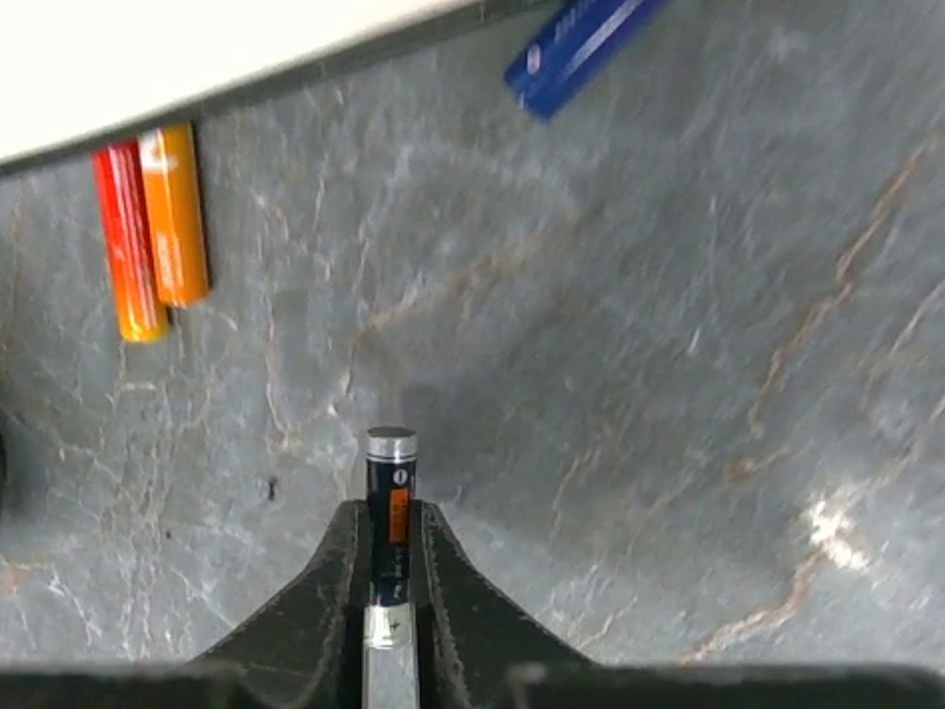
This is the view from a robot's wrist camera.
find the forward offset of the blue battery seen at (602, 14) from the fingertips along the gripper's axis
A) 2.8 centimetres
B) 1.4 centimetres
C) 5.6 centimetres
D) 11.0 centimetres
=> A
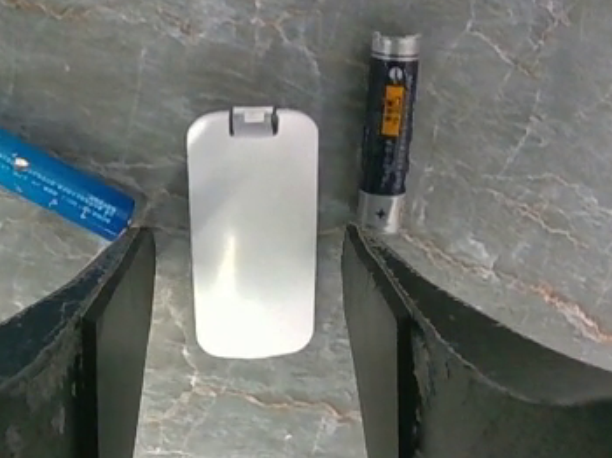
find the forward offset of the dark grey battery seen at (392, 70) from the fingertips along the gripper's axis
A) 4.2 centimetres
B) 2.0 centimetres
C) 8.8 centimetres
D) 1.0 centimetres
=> B
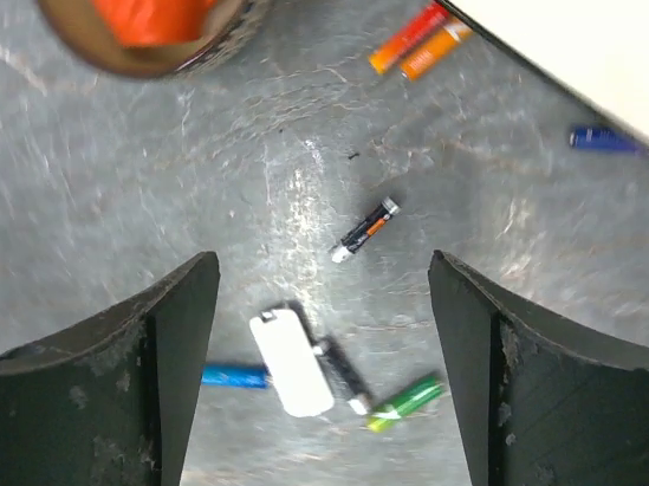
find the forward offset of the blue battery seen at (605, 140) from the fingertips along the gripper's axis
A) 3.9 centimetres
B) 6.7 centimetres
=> B
